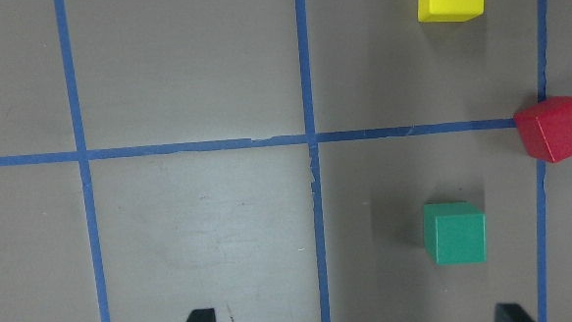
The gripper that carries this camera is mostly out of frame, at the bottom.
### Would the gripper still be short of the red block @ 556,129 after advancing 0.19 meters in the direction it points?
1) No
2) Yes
2

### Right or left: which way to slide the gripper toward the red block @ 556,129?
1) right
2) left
1

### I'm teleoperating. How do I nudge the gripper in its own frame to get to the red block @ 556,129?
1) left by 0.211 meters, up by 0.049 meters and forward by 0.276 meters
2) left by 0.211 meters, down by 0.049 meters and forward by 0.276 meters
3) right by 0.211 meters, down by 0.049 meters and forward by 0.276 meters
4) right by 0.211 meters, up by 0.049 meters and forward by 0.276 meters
4

